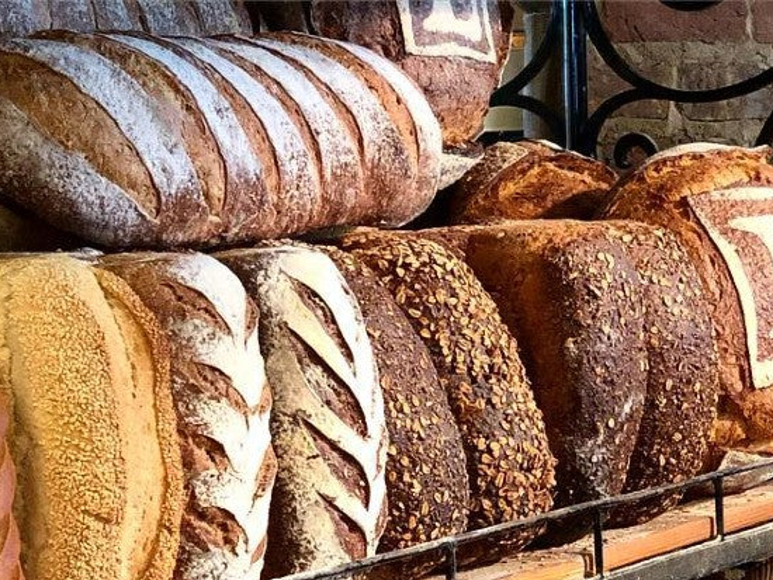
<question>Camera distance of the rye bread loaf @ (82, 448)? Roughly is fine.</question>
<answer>Roughly 4 feet</answer>
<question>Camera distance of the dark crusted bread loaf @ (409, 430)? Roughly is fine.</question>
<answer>Roughly 5 feet</answer>
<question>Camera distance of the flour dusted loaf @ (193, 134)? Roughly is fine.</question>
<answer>Roughly 5 feet</answer>
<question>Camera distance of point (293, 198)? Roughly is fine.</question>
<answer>Roughly 5 feet</answer>
